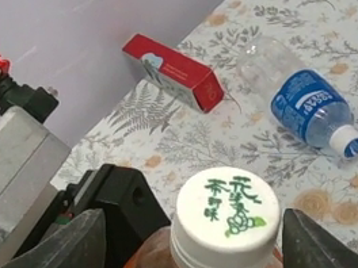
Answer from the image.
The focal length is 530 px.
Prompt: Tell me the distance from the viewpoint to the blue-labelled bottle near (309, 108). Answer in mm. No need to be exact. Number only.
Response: 561

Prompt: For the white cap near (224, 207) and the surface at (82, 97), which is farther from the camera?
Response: surface at (82, 97)

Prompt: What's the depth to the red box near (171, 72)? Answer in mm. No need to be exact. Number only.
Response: 730

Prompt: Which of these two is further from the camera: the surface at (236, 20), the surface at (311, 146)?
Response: surface at (236, 20)

